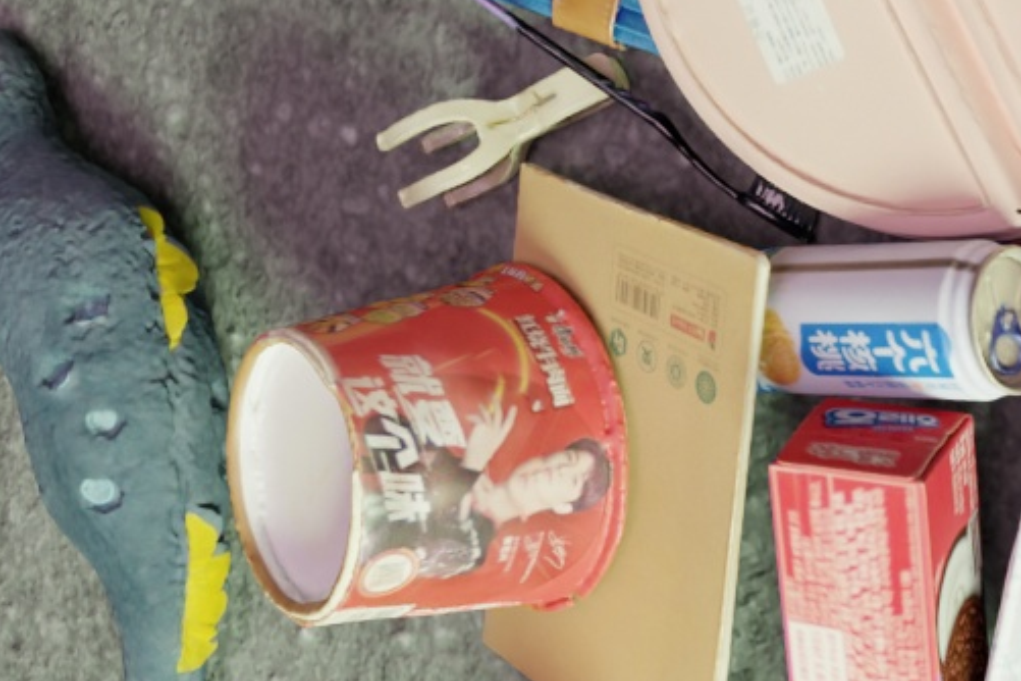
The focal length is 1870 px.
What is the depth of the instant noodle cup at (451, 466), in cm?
71.2
